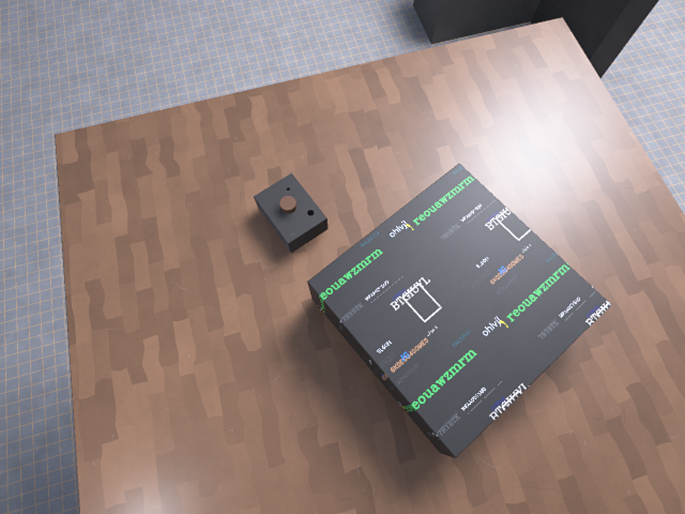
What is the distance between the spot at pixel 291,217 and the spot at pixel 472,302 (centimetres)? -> 24.4 cm
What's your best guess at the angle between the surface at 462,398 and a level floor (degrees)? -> 0°
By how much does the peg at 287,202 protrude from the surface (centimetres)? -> 1.0 cm
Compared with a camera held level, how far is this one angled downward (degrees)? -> 70°
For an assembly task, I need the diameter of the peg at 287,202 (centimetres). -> 2.1 cm
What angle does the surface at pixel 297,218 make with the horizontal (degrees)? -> 1°
